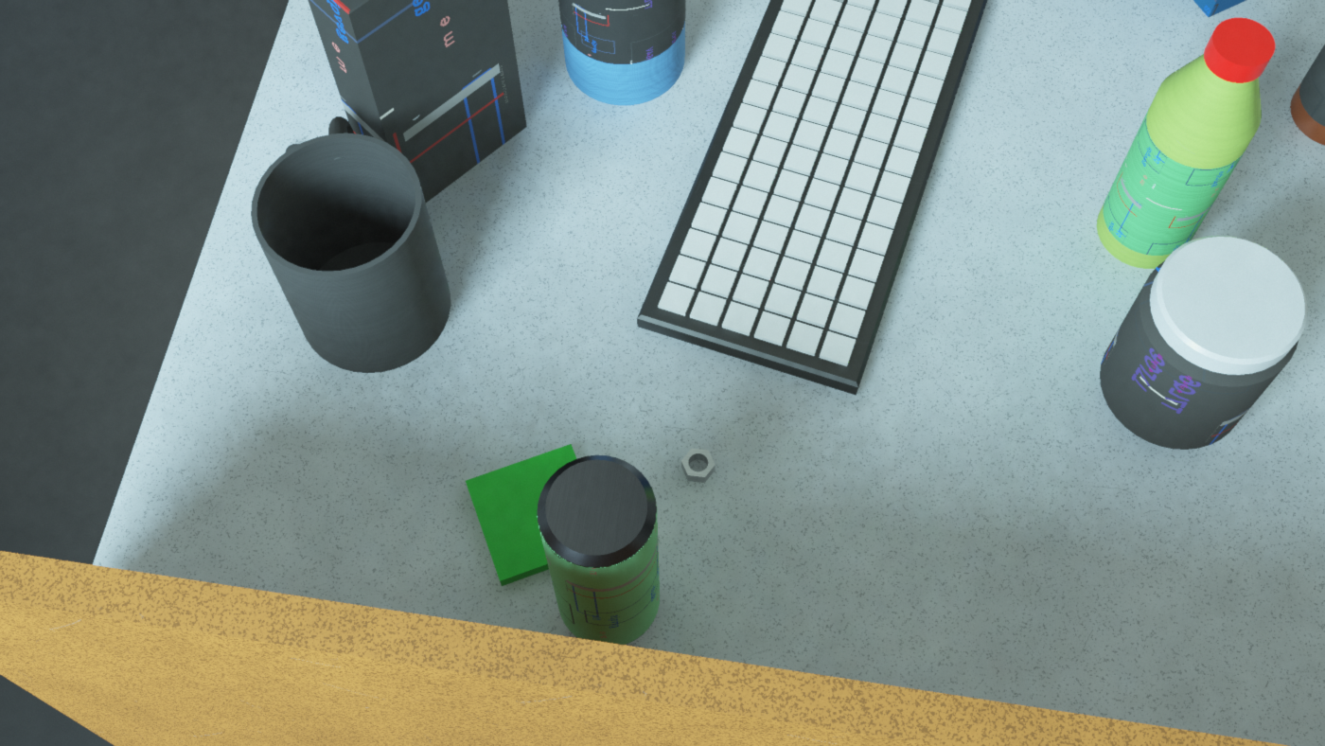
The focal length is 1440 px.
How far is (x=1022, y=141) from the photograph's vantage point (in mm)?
883

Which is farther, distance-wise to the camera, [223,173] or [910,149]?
[223,173]

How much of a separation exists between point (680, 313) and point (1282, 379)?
339 millimetres

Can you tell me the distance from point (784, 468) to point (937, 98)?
0.841ft

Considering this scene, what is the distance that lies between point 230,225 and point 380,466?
187 millimetres

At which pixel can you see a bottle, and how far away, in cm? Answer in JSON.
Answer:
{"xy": [1187, 147], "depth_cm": 74.0}

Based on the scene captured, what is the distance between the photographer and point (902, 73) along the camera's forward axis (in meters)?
0.886

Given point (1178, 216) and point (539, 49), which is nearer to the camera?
point (1178, 216)

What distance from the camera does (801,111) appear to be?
2.878 feet

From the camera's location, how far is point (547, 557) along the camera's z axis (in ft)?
2.161

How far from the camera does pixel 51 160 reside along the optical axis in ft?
6.492

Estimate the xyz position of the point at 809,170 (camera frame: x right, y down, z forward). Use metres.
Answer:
(0.087, -0.119, 0.854)

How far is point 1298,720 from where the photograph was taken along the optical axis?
72.4 cm

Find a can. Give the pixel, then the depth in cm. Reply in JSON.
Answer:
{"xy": [602, 547], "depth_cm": 62.6}

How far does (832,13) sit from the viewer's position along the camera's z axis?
0.907m

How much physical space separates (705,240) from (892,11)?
206 millimetres

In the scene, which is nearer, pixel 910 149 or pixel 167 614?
pixel 167 614

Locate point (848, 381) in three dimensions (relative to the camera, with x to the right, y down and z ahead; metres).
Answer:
(0.103, 0.005, 0.796)

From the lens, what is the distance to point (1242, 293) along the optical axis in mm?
715
